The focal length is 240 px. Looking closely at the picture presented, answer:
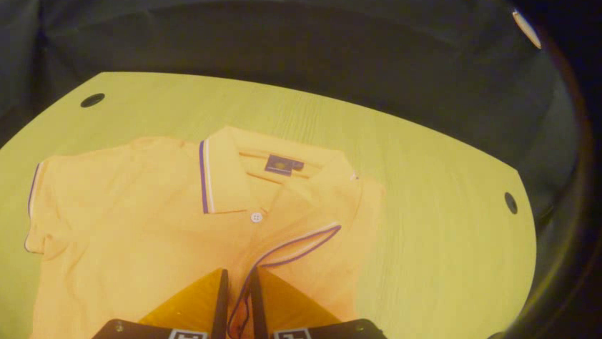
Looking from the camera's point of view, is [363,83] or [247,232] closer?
[247,232]

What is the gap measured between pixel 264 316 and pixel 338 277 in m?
0.110

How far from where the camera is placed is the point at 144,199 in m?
0.184

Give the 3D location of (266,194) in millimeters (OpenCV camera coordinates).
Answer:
(-35, 30, 234)

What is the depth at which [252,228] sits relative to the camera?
0.200m

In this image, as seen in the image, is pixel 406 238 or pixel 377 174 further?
pixel 377 174

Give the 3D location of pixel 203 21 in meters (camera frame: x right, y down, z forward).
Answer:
(-0.176, -0.358, 0.355)

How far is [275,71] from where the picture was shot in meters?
0.437

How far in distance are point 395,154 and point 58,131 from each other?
57.0 centimetres

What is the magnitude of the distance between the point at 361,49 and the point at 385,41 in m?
0.055

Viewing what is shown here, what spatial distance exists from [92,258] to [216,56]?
47.7cm

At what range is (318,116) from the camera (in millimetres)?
385

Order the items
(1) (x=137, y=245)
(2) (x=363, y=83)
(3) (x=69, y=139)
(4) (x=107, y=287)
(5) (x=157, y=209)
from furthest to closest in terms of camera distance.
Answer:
(2) (x=363, y=83) → (3) (x=69, y=139) → (5) (x=157, y=209) → (1) (x=137, y=245) → (4) (x=107, y=287)

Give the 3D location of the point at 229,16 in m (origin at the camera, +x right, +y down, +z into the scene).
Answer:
(-0.117, -0.353, 0.351)

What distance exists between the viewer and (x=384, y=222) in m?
0.244

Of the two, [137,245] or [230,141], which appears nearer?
[137,245]

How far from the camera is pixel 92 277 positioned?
11.0 cm

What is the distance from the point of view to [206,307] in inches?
3.47

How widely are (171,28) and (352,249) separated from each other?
567mm

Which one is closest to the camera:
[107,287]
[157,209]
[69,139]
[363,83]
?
[107,287]

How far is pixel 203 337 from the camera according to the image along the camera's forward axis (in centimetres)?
5.9

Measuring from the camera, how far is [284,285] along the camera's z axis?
4.89 inches
